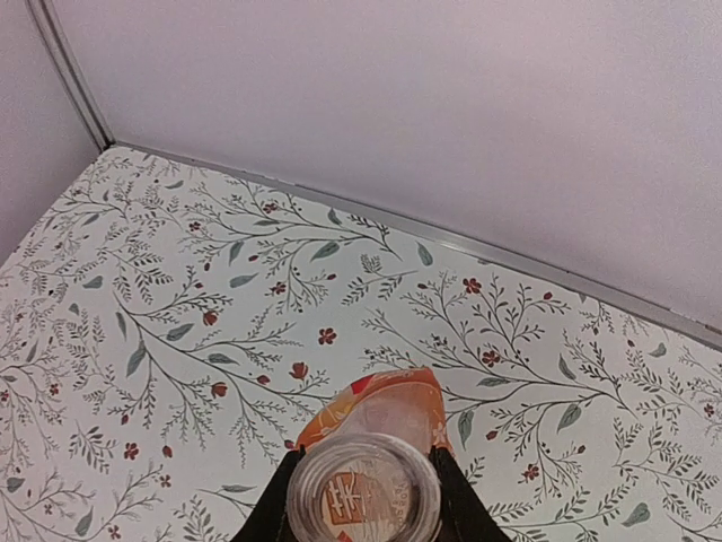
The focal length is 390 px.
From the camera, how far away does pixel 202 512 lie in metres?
0.248

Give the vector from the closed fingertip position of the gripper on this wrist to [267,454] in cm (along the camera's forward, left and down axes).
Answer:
(18.5, 7.7, 9.6)

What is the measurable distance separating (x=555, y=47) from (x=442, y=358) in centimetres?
26.4

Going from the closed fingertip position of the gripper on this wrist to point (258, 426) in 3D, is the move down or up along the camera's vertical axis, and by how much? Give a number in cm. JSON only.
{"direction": "down", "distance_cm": 7.7}

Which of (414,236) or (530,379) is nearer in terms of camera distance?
(530,379)

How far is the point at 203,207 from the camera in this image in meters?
0.434

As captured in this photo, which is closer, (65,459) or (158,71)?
(65,459)

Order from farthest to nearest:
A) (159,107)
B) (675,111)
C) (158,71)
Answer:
1. (159,107)
2. (158,71)
3. (675,111)

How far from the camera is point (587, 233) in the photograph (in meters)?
0.332

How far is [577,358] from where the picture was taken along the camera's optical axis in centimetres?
31.3

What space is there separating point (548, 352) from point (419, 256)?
15.8 cm

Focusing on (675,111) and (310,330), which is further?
(310,330)

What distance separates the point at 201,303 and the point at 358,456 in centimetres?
32.3

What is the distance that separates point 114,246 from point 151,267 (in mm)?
76

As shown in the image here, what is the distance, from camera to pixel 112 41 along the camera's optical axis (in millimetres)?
371

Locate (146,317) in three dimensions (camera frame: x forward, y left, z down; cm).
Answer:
(35.1, 22.3, 5.0)

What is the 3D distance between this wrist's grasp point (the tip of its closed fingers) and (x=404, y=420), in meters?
0.023

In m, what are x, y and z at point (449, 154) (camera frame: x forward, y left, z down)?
(0.337, -0.080, -0.105)

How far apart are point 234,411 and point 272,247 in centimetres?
17.3

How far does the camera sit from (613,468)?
253 mm

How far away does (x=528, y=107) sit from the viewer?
0.869 ft

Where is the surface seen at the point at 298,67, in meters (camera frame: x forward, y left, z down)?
(0.323, 0.060, -0.188)

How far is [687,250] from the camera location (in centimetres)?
28.1

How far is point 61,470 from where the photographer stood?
0.837 feet

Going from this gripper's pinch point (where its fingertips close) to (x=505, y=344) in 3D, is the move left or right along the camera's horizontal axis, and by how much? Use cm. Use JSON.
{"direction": "right", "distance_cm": 12.7}

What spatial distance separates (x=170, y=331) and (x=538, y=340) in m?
0.351

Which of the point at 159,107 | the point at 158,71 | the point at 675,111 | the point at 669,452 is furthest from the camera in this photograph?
the point at 159,107
